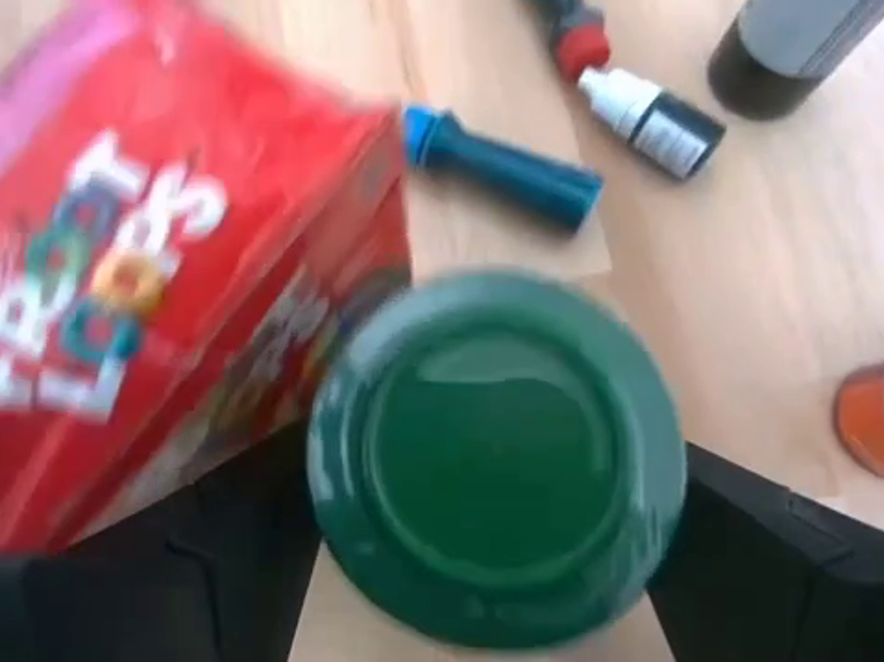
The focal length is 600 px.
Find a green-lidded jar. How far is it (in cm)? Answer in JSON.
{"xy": [498, 450], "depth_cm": 7.1}
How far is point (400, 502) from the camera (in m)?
0.071
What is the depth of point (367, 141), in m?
0.069
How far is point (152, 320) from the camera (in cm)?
6.1
